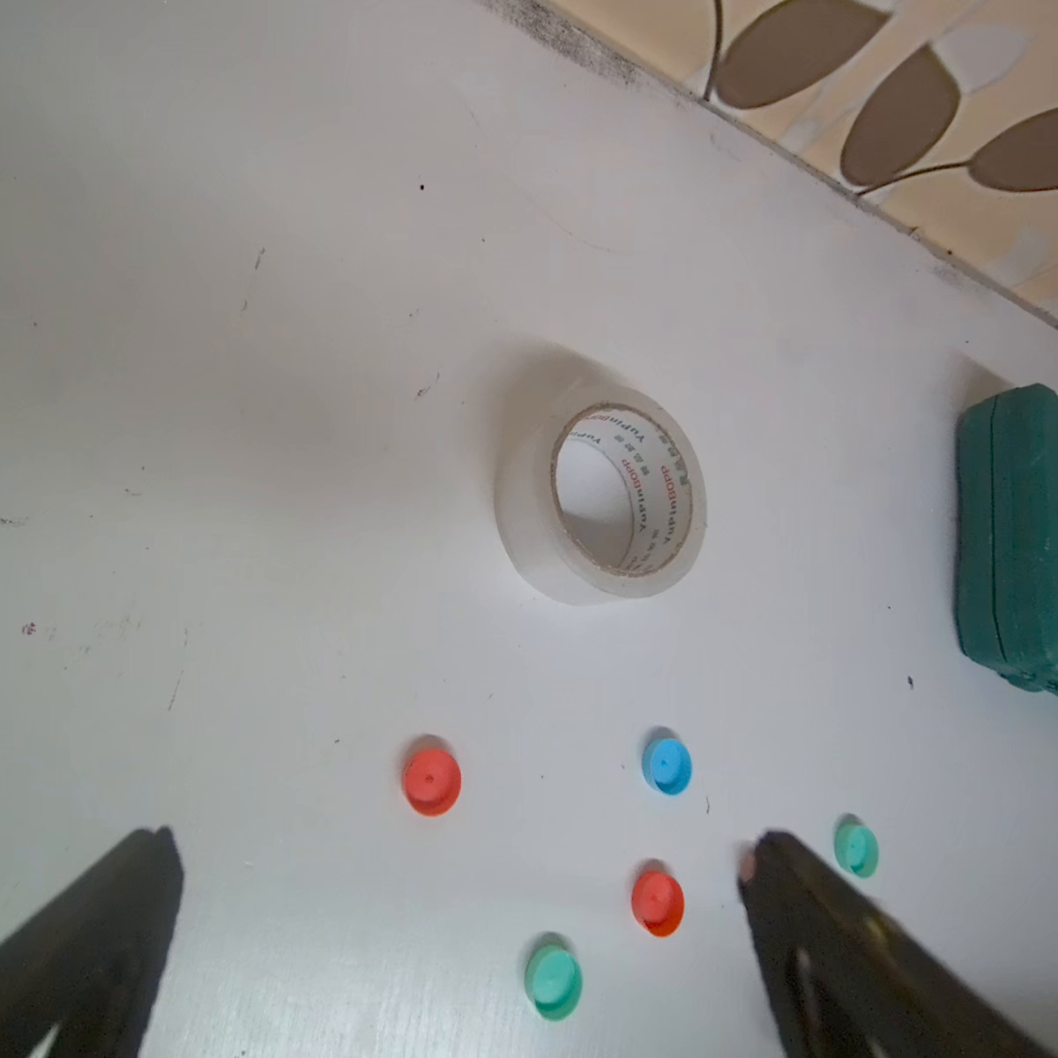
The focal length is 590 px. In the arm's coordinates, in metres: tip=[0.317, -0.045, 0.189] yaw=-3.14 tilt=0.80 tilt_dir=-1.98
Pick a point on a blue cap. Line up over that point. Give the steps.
Blue cap: at (668, 769)
Where the gripper would land: (306, 754)
Offset right in the picture ~ 0.186 m
Offset up in the picture ~ -0.014 m
Picture right, in the arm's axes = (cos(yaw), sin(yaw)) = (cos(-3.14), sin(-3.14)) = (-1.000, -0.002)
Picture up, in the arm's axes = (-sin(yaw), cos(yaw)) = (0.002, -1.000)
Move = offset right * picture right + offset up * picture up = 0.186 * (-1.000, -0.002) + (-0.014) * (0.002, -1.000) = (-0.186, 0.014) m
Goal = tip + move = (0.317, -0.045) + (-0.186, 0.014) = (0.131, -0.031) m
Distance to move = sqrt((-0.186)**2 + 0.014**2) = 0.187 m
Lined up before moving (within 0.02 m)? 0.187 >= 0.02, so no
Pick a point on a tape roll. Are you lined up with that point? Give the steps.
Tape roll: at (603, 416)
Where the gripper would land: (306, 754)
Offset right in the picture ~ 0.131 m
Offset up in the picture ~ 0.150 m
Picture right, in the arm's axes = (cos(yaw), sin(yaw)) = (cos(-3.14), sin(-3.14)) = (-1.000, -0.002)
Picture up, in the arm's axes = (-sin(yaw), cos(yaw)) = (0.002, -1.000)
Move = offset right * picture right + offset up * picture up = 0.131 * (-1.000, -0.002) + 0.150 * (0.002, -1.000) = (-0.131, -0.150) m
Goal = tip + move = (0.317, -0.045) + (-0.131, -0.150) = (0.186, -0.195) m
Distance to move = sqrt((-0.131)**2 + (-0.150)**2) = 0.199 m
Lined up (within 0.02 m)? 0.199 >= 0.02, so no
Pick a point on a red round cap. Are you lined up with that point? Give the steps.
Red round cap: at (433, 769)
Where the gripper would land: (306, 754)
Offset right in the picture ~ 0.056 m
Offset up in the picture ~ -0.008 m
Picture right, in the arm's axes = (cos(yaw), sin(yaw)) = (cos(-3.14), sin(-3.14)) = (-1.000, -0.002)
Picture up, in the arm's axes = (-sin(yaw), cos(yaw)) = (0.002, -1.000)
Move = offset right * picture right + offset up * picture up = 0.056 * (-1.000, -0.002) + (-0.008) * (0.002, -1.000) = (-0.056, 0.008) m
Goal = tip + move = (0.317, -0.045) + (-0.056, 0.008) = (0.261, -0.037) m
Distance to move = sqrt((-0.056)**2 + 0.008**2) = 0.057 m
Lined up (within 0.02 m)? 0.057 >= 0.02, so no
